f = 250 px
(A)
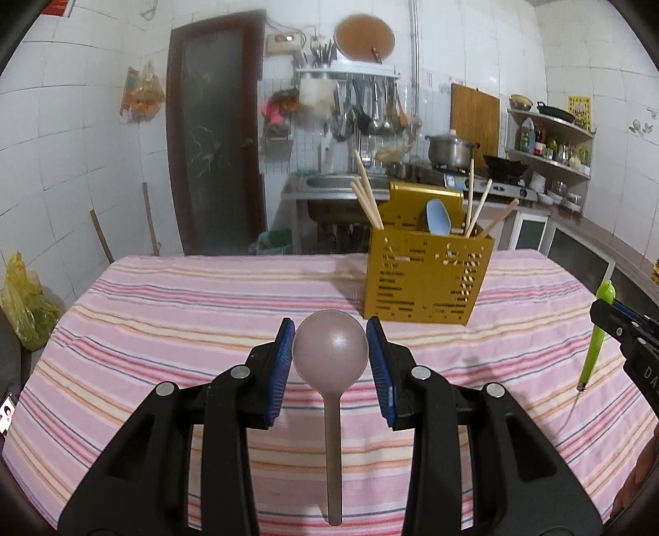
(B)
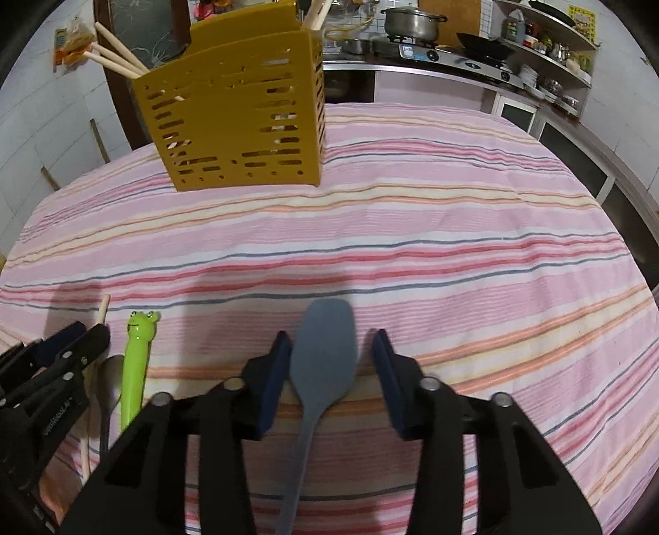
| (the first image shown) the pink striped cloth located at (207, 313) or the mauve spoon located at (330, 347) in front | the mauve spoon |
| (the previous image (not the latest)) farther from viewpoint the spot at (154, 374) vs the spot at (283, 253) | the spot at (283, 253) |
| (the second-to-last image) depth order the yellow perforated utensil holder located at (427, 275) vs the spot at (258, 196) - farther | the spot at (258, 196) |
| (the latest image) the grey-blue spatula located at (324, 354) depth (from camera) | 0.11 m |
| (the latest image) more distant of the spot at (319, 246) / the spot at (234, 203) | the spot at (234, 203) |
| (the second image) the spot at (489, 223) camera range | 0.17 m |
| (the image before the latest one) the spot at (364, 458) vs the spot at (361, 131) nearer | the spot at (364, 458) |
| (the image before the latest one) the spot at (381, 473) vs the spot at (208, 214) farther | the spot at (208, 214) |
